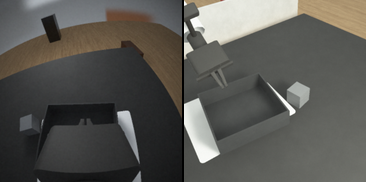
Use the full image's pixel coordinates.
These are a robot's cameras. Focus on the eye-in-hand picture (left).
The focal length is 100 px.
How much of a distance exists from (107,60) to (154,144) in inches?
17.23

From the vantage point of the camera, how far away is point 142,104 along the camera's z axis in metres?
0.34

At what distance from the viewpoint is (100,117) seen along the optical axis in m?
0.32

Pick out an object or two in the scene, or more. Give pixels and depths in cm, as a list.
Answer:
- cube (29, 125): 27.2 cm

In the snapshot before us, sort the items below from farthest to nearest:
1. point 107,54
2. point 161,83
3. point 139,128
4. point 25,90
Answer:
point 107,54 → point 25,90 → point 161,83 → point 139,128

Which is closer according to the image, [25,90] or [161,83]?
[161,83]

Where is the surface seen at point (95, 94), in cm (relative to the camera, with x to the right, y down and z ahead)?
(1.9, 1.2, 38.8)

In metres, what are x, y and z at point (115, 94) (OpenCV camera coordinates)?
(0.093, 0.011, 0.379)

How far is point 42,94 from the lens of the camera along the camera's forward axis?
41.7 cm

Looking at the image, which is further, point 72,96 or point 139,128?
point 72,96

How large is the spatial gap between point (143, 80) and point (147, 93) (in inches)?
2.86

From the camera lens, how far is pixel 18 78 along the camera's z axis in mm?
532

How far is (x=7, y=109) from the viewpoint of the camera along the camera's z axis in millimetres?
388

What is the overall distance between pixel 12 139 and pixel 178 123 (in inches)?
25.48

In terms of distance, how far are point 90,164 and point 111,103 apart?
0.24 m

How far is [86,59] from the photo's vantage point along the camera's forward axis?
53.9cm

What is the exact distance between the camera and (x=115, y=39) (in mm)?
2369

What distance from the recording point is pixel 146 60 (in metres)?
1.71
